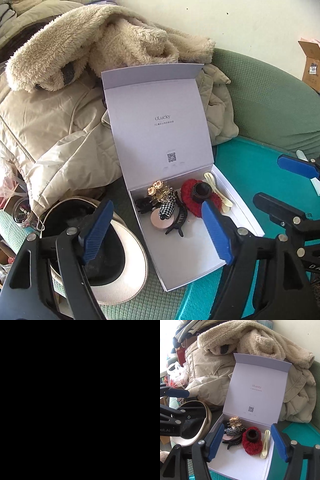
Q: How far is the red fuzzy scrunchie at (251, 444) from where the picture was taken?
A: 10.6 inches.
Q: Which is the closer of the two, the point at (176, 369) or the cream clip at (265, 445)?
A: The cream clip at (265, 445).
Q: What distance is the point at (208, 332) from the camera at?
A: 10.8 inches.
